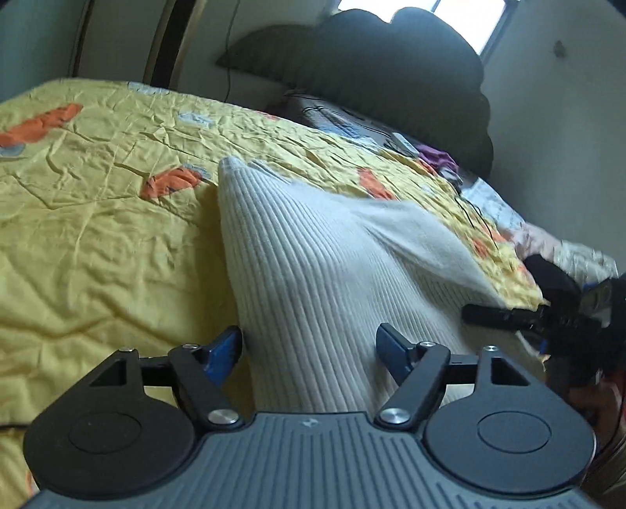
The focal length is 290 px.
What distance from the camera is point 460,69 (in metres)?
1.36

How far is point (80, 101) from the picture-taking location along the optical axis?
1.135 feet

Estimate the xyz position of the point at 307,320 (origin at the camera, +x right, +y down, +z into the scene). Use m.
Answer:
(-0.001, 0.030, 0.141)

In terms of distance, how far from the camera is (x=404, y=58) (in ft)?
4.15

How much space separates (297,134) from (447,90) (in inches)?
57.24

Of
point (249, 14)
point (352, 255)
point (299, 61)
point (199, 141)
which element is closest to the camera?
point (352, 255)

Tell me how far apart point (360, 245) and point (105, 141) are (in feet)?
1.12

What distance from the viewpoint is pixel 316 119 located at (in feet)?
3.25

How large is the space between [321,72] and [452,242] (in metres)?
1.35

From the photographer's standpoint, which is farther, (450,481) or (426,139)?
(426,139)

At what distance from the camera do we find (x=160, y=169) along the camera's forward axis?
0.963 ft

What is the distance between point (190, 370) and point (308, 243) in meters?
0.11

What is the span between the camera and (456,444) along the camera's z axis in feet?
0.15

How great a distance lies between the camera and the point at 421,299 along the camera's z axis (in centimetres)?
22.1

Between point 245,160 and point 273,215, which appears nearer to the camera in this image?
point 273,215

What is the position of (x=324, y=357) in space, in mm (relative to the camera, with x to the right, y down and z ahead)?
(7, 44, 127)

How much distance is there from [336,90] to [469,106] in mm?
980

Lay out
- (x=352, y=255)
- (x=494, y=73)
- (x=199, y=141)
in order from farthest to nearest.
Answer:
(x=494, y=73) → (x=199, y=141) → (x=352, y=255)

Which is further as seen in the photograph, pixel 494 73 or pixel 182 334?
pixel 494 73

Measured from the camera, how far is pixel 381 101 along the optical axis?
56.55 inches

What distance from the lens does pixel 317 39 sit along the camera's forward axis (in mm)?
1121

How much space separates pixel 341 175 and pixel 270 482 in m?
0.51

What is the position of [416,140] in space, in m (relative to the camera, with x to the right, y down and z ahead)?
(0.660, -0.734, 1.626)
